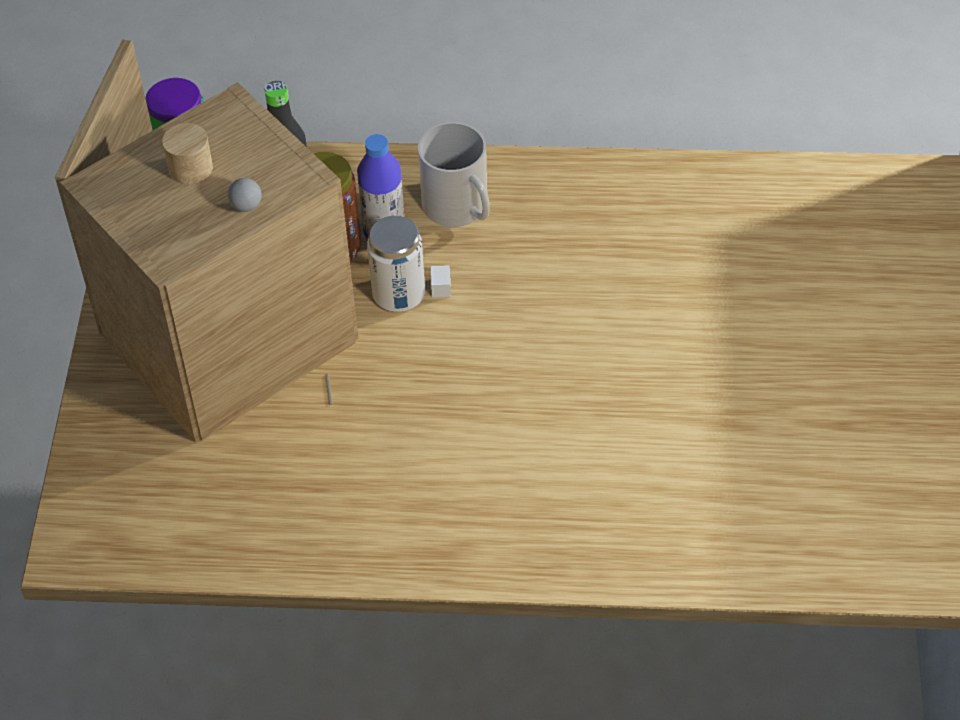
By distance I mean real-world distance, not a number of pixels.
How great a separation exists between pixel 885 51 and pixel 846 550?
1.662 meters

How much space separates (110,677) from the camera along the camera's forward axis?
302.1 cm

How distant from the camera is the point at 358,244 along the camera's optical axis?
2680 mm

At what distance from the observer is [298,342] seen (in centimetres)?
251.3

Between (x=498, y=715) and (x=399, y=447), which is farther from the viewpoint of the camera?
(x=498, y=715)

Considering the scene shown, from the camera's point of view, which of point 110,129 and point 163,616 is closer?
point 110,129

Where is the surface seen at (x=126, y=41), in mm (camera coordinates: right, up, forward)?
(-448, 403, 2510)

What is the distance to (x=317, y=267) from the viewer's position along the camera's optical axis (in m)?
2.437

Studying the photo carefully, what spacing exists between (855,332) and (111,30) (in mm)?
1871

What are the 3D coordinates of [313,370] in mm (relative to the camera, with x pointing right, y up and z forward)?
(-216, -14, 2576)

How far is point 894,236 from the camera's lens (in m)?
2.692

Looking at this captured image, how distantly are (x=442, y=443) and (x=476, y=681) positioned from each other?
632mm

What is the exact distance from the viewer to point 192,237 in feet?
7.578

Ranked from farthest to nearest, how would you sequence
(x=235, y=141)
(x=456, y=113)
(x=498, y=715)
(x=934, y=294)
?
(x=456, y=113) > (x=498, y=715) > (x=934, y=294) > (x=235, y=141)

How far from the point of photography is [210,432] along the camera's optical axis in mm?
2512

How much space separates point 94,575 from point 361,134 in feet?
4.888

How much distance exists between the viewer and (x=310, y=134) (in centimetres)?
370.0

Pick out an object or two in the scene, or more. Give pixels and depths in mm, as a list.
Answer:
- ball (244, 194): 2302 mm
- jar (396, 263): 2547 mm
